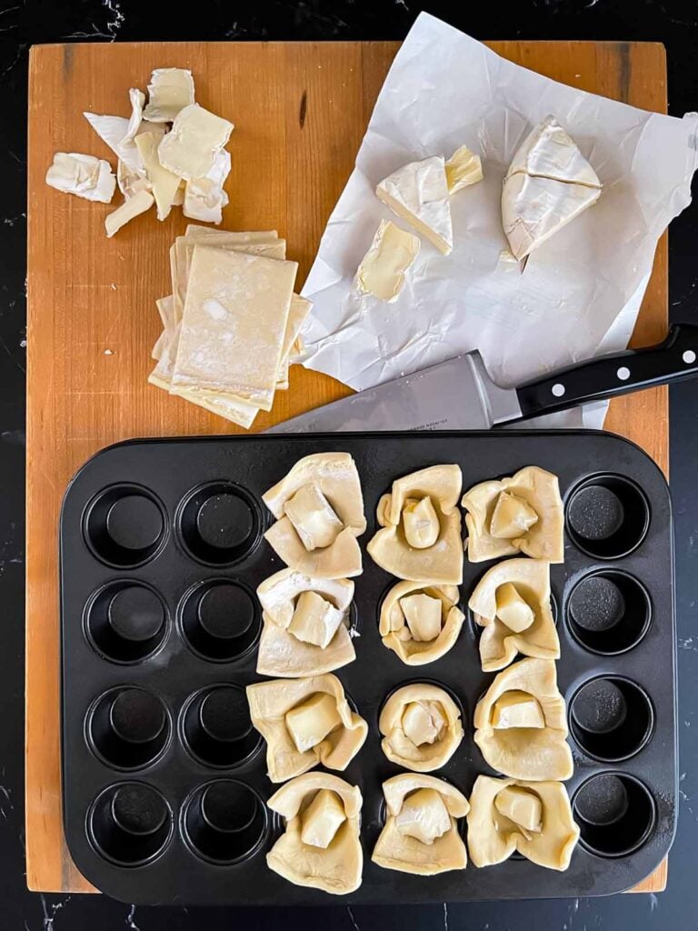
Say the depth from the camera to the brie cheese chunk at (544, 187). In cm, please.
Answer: 74.5 cm
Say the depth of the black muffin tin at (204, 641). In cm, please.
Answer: 74.7 cm
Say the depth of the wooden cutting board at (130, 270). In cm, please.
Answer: 78.0 cm
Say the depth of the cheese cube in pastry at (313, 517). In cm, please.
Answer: 70.7 cm
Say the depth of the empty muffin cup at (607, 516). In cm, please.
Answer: 74.7 cm
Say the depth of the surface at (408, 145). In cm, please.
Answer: 77.3 cm
